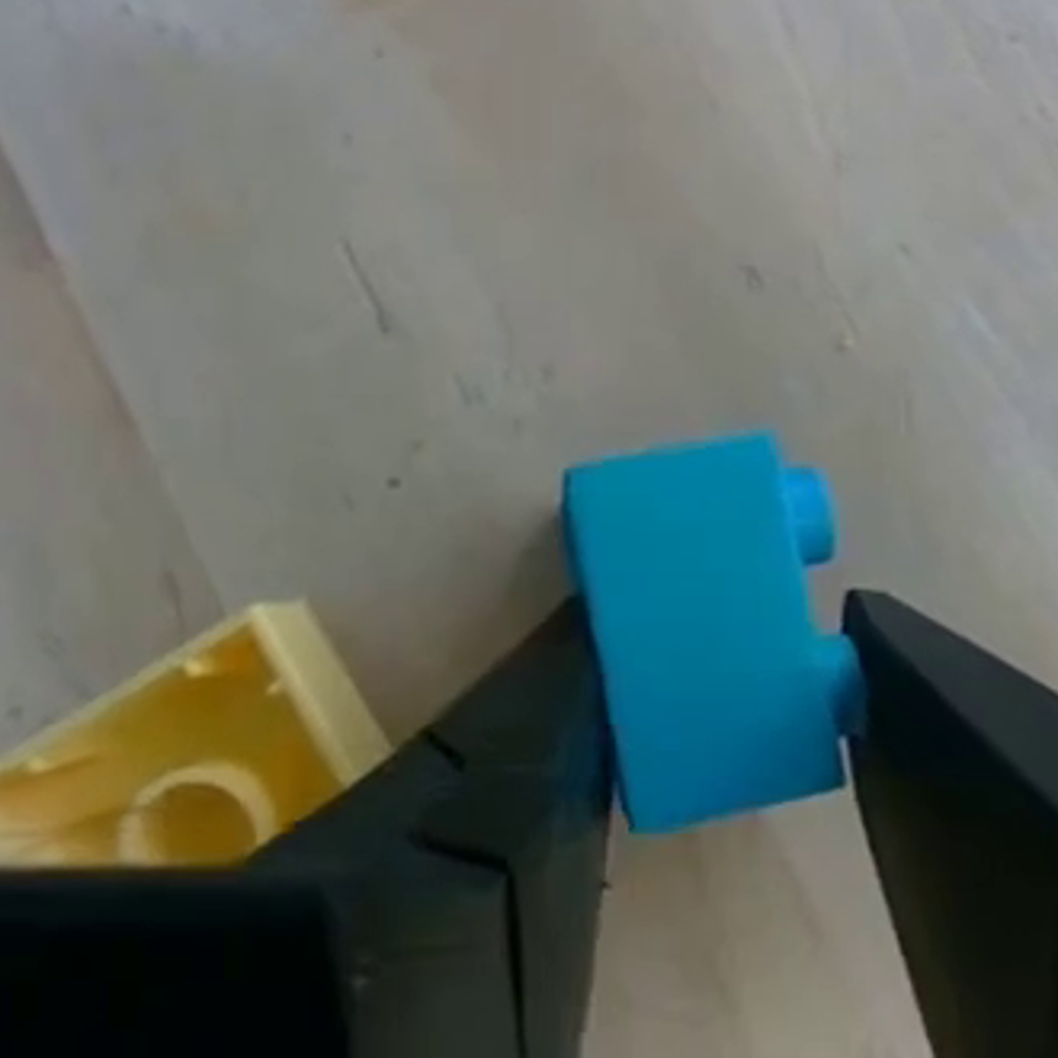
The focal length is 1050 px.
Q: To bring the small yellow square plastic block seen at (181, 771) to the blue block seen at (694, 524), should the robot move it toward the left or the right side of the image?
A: Right
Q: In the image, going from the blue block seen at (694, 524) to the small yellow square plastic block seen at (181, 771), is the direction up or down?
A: Down
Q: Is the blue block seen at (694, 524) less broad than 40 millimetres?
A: Yes
